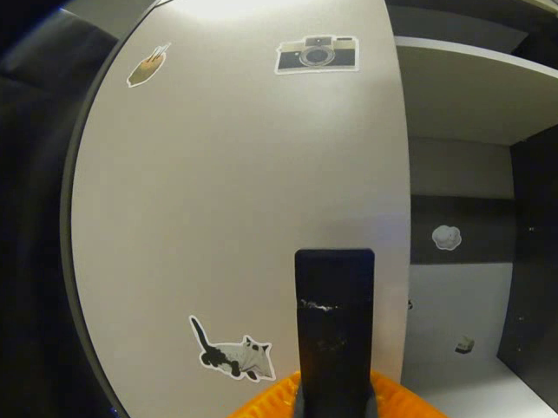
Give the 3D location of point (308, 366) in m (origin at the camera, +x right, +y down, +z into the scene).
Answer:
(0.009, 0.073, 0.097)

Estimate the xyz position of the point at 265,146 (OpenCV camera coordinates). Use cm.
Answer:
(-0.8, -3.7, 14.5)

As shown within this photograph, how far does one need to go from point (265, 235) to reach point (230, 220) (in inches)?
0.88

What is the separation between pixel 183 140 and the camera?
0.533 ft

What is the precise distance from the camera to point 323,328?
9.6 centimetres

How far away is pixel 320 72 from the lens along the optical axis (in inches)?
5.51

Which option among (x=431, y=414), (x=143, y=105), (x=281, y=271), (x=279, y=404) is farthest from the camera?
(x=143, y=105)

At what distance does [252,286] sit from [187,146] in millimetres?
102

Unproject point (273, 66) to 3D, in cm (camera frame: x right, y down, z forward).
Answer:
(-0.8, -9.9, 14.9)

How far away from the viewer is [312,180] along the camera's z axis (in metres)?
0.135

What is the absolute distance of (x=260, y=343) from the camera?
138mm

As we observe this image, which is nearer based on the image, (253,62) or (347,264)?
(347,264)

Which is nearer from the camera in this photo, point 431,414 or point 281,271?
point 431,414

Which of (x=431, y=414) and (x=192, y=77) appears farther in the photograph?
(x=192, y=77)

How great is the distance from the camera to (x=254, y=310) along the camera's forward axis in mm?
140

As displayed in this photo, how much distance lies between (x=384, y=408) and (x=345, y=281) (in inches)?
2.54

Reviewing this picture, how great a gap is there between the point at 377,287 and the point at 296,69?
0.144 m

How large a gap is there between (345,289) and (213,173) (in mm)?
101

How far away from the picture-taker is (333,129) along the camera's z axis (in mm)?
135

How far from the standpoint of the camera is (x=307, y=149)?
138 millimetres

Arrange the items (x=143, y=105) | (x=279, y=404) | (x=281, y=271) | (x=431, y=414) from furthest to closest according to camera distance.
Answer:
(x=143, y=105), (x=281, y=271), (x=279, y=404), (x=431, y=414)

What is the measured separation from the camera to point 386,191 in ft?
0.407

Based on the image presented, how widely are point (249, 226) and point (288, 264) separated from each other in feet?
0.098
